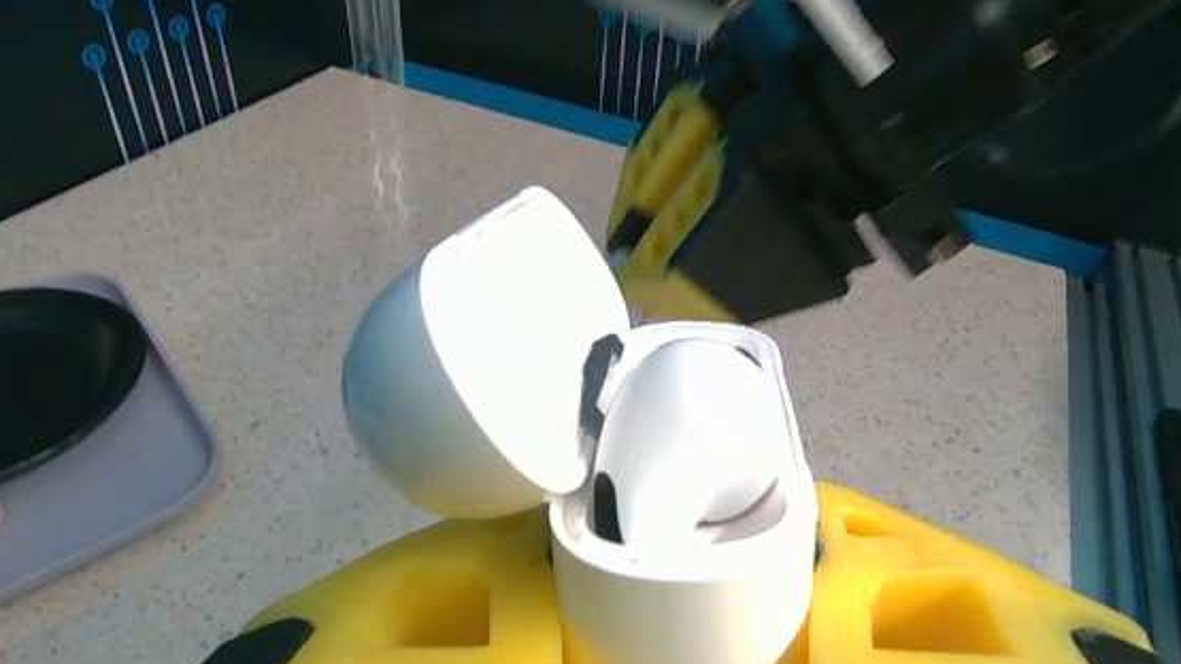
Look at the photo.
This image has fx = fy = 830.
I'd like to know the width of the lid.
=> Maybe 0.020 m.
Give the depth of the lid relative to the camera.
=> Approximately 0.058 m.
